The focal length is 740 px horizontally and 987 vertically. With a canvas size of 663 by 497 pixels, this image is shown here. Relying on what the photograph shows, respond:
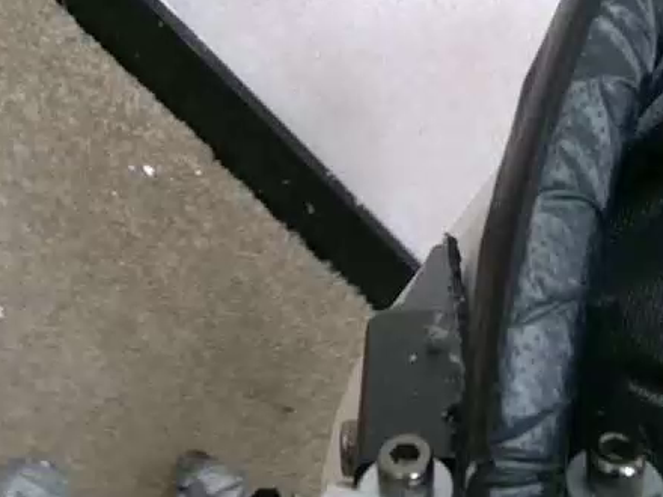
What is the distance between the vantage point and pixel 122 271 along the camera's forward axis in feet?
1.606

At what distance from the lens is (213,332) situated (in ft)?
1.683

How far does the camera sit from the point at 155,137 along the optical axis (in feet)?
1.789

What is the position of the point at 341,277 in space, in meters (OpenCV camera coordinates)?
(0.011, 0.018, 0.601)

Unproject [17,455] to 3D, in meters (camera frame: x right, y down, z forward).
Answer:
(-0.165, 0.083, 0.410)

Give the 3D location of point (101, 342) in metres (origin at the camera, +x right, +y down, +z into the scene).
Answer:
(-0.137, 0.043, 0.463)

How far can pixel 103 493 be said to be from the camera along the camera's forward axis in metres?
0.429

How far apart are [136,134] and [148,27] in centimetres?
5.7

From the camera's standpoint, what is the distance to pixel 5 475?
40.1 cm

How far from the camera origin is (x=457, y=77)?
0.493 m

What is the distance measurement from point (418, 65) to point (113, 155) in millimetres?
213

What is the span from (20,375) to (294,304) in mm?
201

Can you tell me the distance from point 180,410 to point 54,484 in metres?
0.084

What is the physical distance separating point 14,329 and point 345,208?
23.8 centimetres

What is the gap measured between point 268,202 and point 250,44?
3.92 inches

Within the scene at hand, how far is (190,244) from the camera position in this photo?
0.530 meters

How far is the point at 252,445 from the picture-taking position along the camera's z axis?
19.53 inches

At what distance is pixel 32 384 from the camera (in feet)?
1.408
